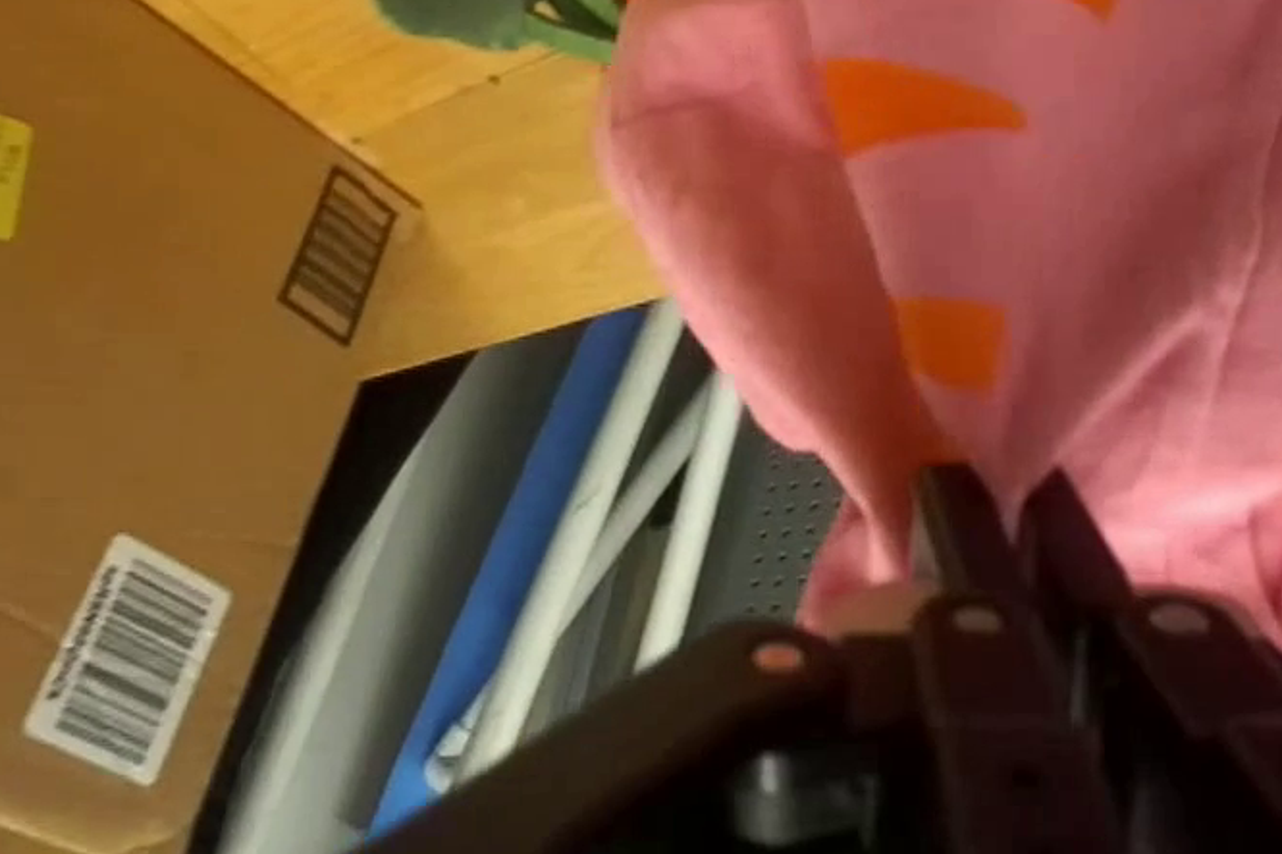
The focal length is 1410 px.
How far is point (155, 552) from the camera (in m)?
0.52
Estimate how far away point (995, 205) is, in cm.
16.8
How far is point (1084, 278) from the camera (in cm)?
17.0
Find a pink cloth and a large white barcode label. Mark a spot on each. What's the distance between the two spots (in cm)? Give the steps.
Pink cloth: pixel (1115, 178), depth ≈ 17.3 cm
Large white barcode label: pixel (112, 698), depth ≈ 49.9 cm
Offset across the image ≈ 30.2 cm
Depth offset = 49.9 - 17.3 = 32.6 cm
Total distance = √(offset across the image² + depth offset²) = √(30.2² + 32.6²) = 44.4 cm
